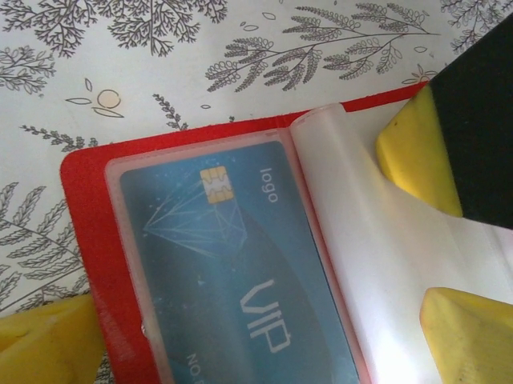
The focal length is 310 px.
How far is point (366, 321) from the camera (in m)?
0.10
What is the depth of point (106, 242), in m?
0.09
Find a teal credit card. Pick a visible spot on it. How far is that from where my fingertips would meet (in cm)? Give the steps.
Where the fingertips would meet: at (265, 306), depth ≈ 9.4 cm
Teal credit card: at (243, 302), depth ≈ 9.3 cm
Ahead = object depth − fingertip depth = 9.3 − 9.4 = -0.1 cm
Right of the fingertips ≈ -0.7 cm
Down from the fingertips ≈ -0.1 cm
Distance = √(ahead² + right² + down²) = √((-0.1)² + (-0.7)² + (-0.1)²) = 0.7 cm
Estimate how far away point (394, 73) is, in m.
0.14
